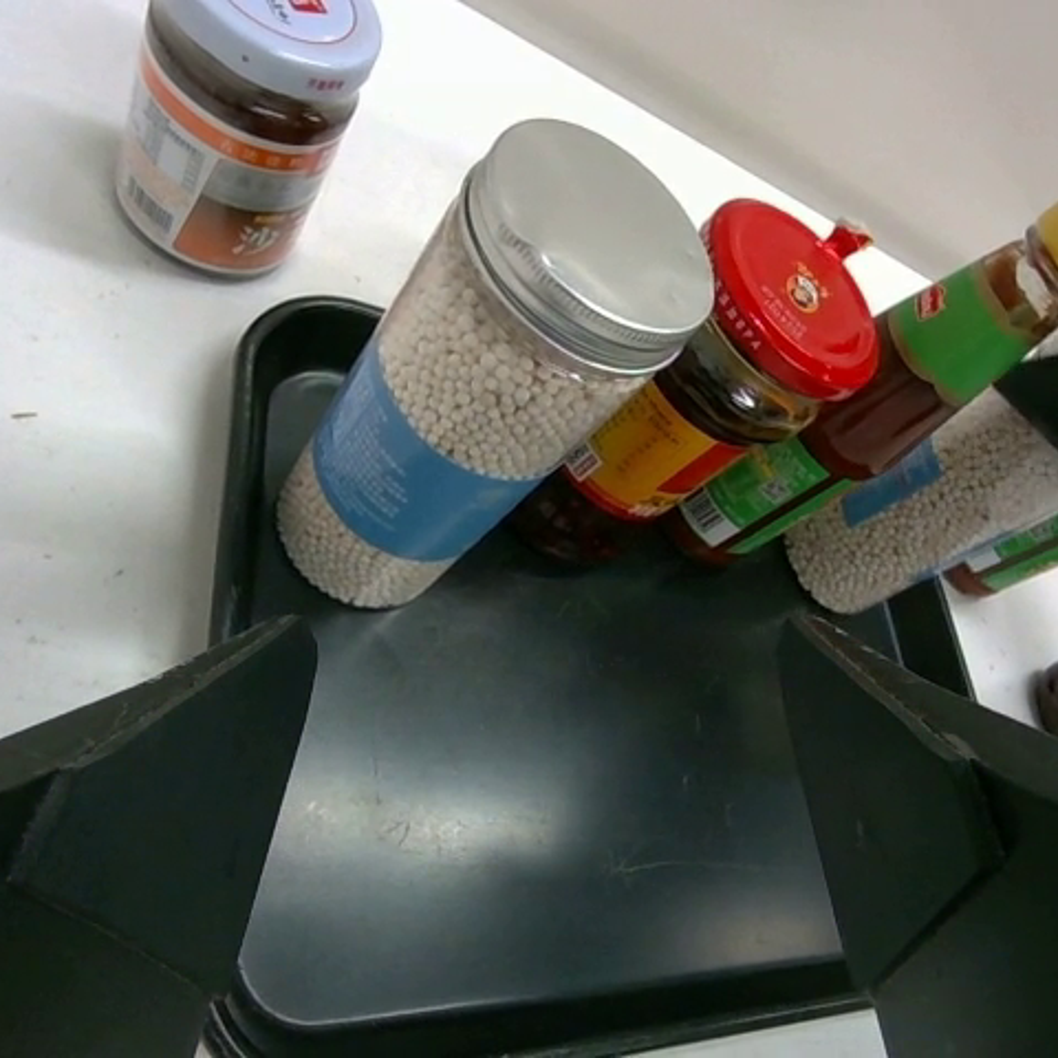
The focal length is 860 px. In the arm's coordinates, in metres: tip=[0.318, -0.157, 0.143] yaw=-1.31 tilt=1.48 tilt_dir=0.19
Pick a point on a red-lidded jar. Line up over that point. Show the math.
Red-lidded jar: pixel (785, 347)
Spot straight below the gripper: (297, 811)
Error right in the image ≈ 0.067 m
Error up in the image ≈ 0.099 m
Image right, in the arm's axes = (cos(yaw), sin(yaw)) = (cos(-1.31), sin(-1.31)) = (0.258, -0.966)
Image up, in the arm's axes = (-sin(yaw), cos(yaw)) = (0.966, 0.258)
Move = error right × image right + error up × image up = 0.067 × (0.258, -0.966) + 0.099 × (0.966, 0.258) = (0.113, -0.039) m
Goal = tip + move = (0.318, -0.157) + (0.113, -0.039) = (0.431, -0.196) m
Length of the move = √(0.113² + (-0.039)²) = 0.120 m
Lined up to begin with (within 0.02 m)? 0.120 ≥ 0.02, so no
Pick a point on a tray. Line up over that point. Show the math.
Tray: pixel (545, 843)
Spot straight below the gripper: (297, 811)
Error right in the image ≈ 0.081 m
Error up in the image ≈ 0.002 m
Image right, in the arm's axes = (cos(yaw), sin(yaw)) = (cos(-1.31), sin(-1.31)) = (0.258, -0.966)
Image up, in the arm's axes = (-sin(yaw), cos(yaw)) = (0.966, 0.258)
Move = error right × image right + error up × image up = 0.081 × (0.258, -0.966) + 0.002 × (0.966, 0.258) = (0.023, -0.078) m
Goal = tip + move = (0.318, -0.157) + (0.023, -0.078) = (0.341, -0.235) m
Length of the move = √(0.023² + (-0.078)²) = 0.081 m
Lined up to begin with (within 0.02 m)? 0.081 ≥ 0.02, so no
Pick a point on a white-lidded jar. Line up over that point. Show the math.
White-lidded jar: pixel (558, 285)
Spot straight below the gripper: (297, 811)
Error right in the image ≈ -0.011 m (measured parallel to the ground, though from here the point appears right of the landing spot)
Error up in the image ≈ 0.063 m
Image right, in the arm's axes = (cos(yaw), sin(yaw)) = (cos(-1.31), sin(-1.31)) = (0.258, -0.966)
Image up, in the arm's axes = (-sin(yaw), cos(yaw)) = (0.966, 0.258)
Move = error right × image right + error up × image up = -0.011 × (0.258, -0.966) + 0.063 × (0.966, 0.258) = (0.058, 0.027) m
Goal = tip + move = (0.318, -0.157) + (0.058, 0.027) = (0.376, -0.130) m
Length of the move = √(0.058² + 0.027²) = 0.064 m
Lined up to begin with (within 0.02 m)? 0.064 ≥ 0.02, so no
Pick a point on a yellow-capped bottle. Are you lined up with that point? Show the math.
Yellow-capped bottle: pixel (951, 340)
Spot straight below the gripper: (297, 811)
Error right in the image ≈ 0.137 m
Error up in the image ≈ 0.132 m
Image right, in the arm's axes = (cos(yaw), sin(yaw)) = (cos(-1.31), sin(-1.31)) = (0.258, -0.966)
Image up, in the arm's axes = (-sin(yaw), cos(yaw)) = (0.966, 0.258)
Move = error right × image right + error up × image up = 0.137 × (0.258, -0.966) + 0.132 × (0.966, 0.258) = (0.163, -0.098) m
Goal = tip + move = (0.318, -0.157) + (0.163, -0.098) = (0.481, -0.255) m
Length of the move = √(0.163² + (-0.098)²) = 0.190 m
Lined up (within 0.02 m)? 0.190 ≥ 0.02, so no
